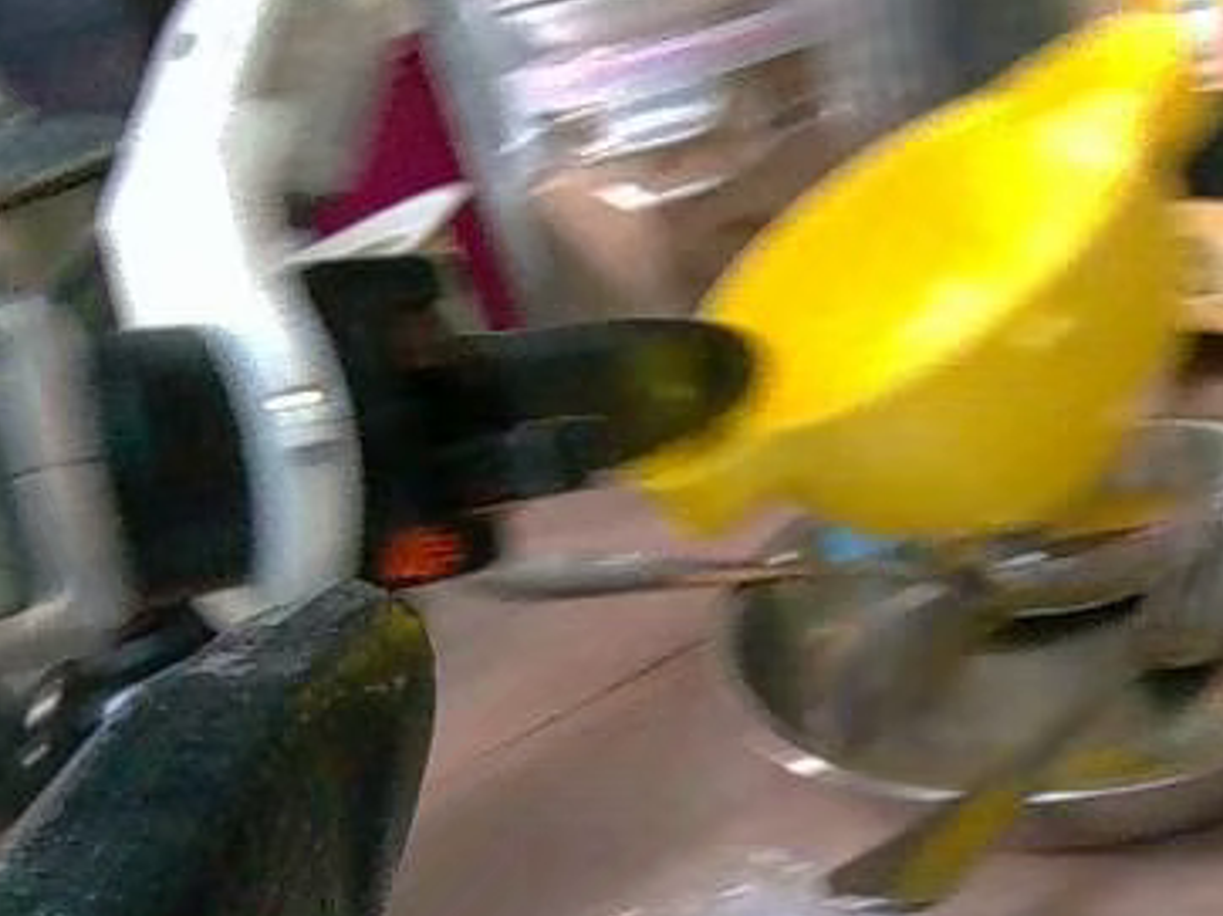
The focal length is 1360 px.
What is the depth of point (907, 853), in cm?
21.3
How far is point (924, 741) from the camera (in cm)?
30.7
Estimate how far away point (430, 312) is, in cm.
23.2
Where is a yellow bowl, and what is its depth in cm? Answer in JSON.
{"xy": [896, 295], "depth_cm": 30.2}
